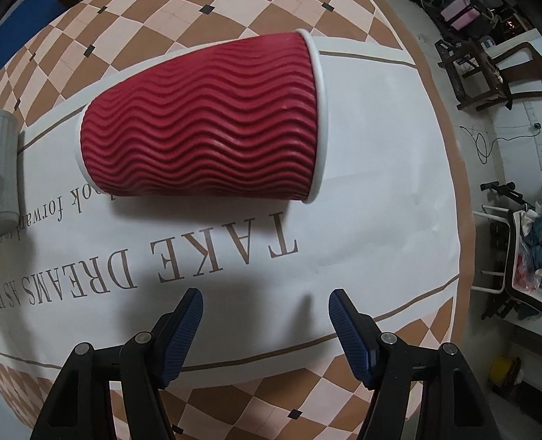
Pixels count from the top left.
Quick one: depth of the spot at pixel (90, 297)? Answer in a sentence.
The spot at pixel (90, 297) sits about 4.7 inches away.

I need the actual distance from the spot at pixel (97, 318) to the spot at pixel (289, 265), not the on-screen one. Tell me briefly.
approx 5.9 inches

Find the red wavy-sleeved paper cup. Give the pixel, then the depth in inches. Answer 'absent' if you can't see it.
(200, 131), 2.6 inches

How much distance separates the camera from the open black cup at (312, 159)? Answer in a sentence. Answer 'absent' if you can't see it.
absent

